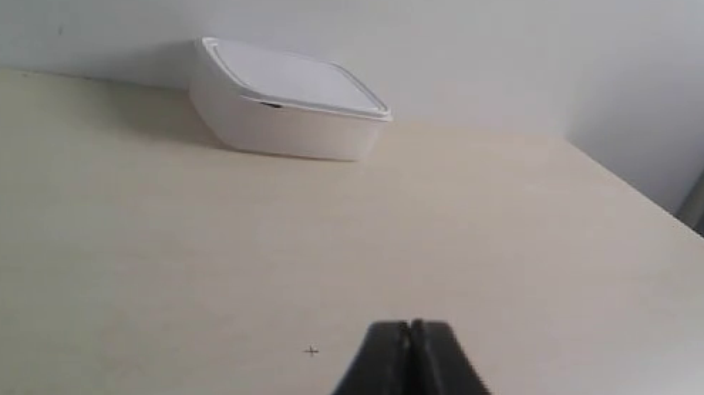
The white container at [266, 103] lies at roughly 63.1 cm from the camera.
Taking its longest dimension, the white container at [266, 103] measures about 19.6 cm.
